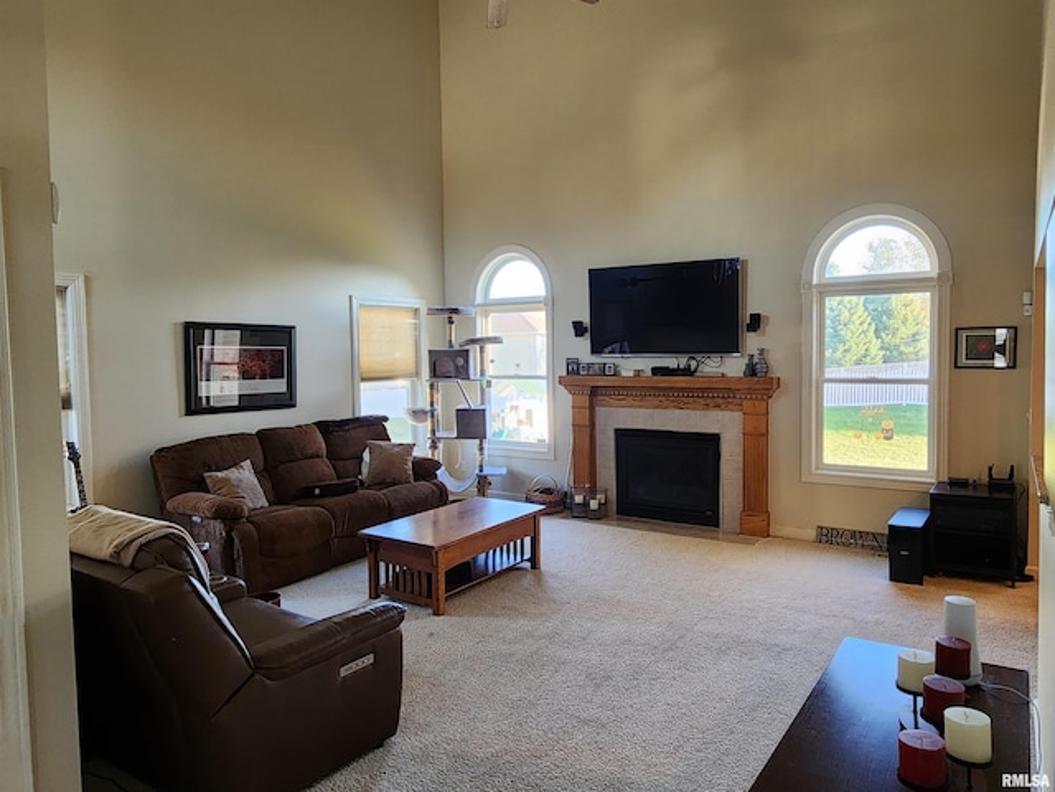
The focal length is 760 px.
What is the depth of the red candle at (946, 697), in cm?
229.5
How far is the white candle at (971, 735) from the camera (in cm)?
204.5
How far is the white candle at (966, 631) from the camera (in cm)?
263.5
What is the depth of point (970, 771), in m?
2.037
